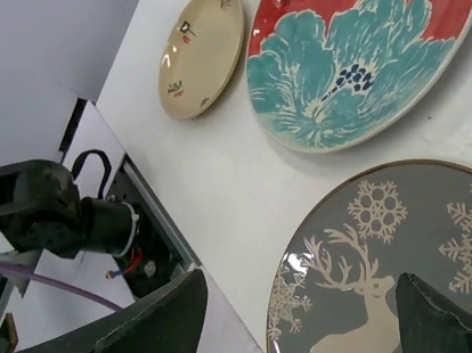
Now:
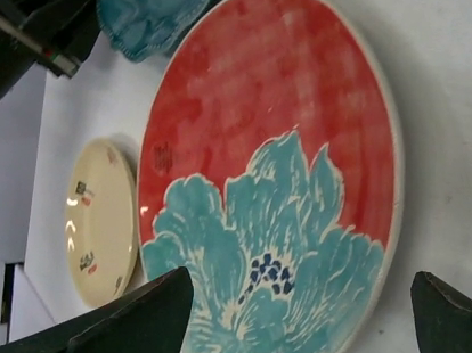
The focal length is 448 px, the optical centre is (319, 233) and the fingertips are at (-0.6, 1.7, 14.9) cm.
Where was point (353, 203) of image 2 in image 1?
[436, 22]
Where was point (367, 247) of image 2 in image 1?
[441, 45]
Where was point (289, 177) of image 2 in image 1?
[388, 9]
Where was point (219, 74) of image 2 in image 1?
out of view
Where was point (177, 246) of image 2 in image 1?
[276, 63]
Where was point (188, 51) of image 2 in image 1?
out of view
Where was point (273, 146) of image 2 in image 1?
out of view
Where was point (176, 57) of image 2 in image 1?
out of view
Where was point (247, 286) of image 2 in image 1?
[332, 88]
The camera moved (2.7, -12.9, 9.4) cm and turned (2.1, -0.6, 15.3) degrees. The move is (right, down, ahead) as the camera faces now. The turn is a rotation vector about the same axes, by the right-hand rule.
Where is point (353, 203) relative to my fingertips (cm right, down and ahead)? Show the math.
Same point in image 1: (436, 22)
Lens distortion: small
Without the rotation = (436, 22) rotated by (-2.1, 0.6, -15.3) degrees = (382, 18)
Disparity in y = 18 - 203 = -185 px
Pixels from centre = 18 - 233 = -215 px
Depth = (focal length · move down - pixels from centre · move ahead) / disparity = (448 · (-12.9) - (-215) · 9.4) / (-185) = (-5779.2 - (-2021)) / (-185) = -3758.2 / (-185) = 20.3 cm
Right of the camera = (x - centre x) · depth / focal length = (353 - 319) · 20.3 / 448 = 1.5 cm
Down from the camera = (y - centre y) · depth / focal length = (203 - 233) · 20.3 / 448 = -1.4 cm
From the fingertips = (right, down, depth) - fingertips = (1.5, -1.4, 20.3) - (-0.6, 1.7, 14.9) = (2.1, -3.1, 5.4) cm
If I closed now, would that point be between the fingertips? no
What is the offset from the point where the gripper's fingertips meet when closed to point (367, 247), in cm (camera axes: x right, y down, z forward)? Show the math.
Same point in image 1: (441, 45)
Lens distortion: small
Without the rotation = (441, 45) rotated by (-2.1, 0.6, -15.3) degrees = (393, 38)
Disparity in y = 38 - 247 = -209 px
Pixels from centre = 38 - 233 = -195 px
Depth = (focal length · move down - pixels from centre · move ahead) / disparity = (448 · (-12.9) - (-195) · 9.4) / (-209) = (-5779.2 - (-1833)) / (-209) = -3946.2 / (-209) = 18.9 cm
Right of the camera = (x - centre x) · depth / focal length = (367 - 319) · 18.9 / 448 = 2.0 cm
Down from the camera = (y - centre y) · depth / focal length = (247 - 233) · 18.9 / 448 = 0.6 cm
From the fingertips = (right, down, depth) - fingertips = (2.0, 0.6, 18.9) - (-0.6, 1.7, 14.9) = (2.6, -1.1, 4.0) cm
If I closed now, would that point be between the fingertips? no
